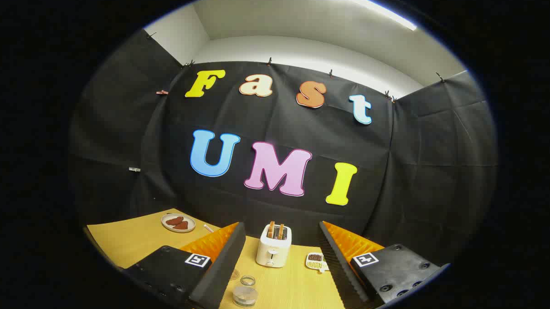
At what distance from the camera does the toaster seen at 273,245 appear? 428 mm
At what distance from the camera does the small dish seen at 316,261 appear? 484 mm
At what distance from the camera does the spot at 374,78 appear? 950 mm
At what distance from the camera does the spot at 391,227 appear? 599 mm
At what distance from the camera does the spot at 161,126 appear? 914 mm
At what distance from the camera does the plate seen at 166,222 appear? 567 mm
